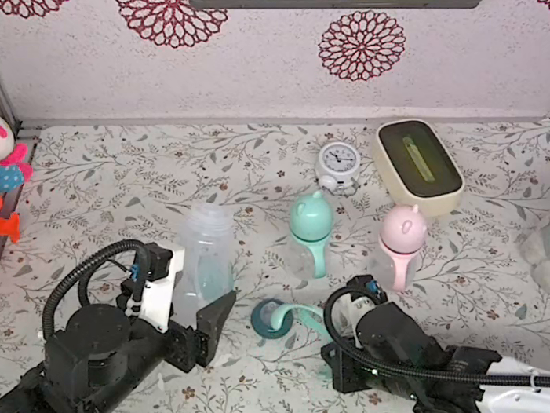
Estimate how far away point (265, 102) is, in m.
1.250
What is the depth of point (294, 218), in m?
0.881
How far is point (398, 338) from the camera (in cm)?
63.5
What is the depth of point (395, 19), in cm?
110.0
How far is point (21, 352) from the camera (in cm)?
92.5
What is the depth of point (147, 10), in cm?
107.9
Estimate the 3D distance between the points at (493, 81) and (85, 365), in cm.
102.2
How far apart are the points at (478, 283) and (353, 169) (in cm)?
30.1
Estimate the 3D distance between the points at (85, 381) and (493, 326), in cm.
68.8
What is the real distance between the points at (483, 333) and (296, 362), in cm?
30.7
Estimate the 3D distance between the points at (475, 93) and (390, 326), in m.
0.753
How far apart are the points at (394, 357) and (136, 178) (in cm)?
66.3
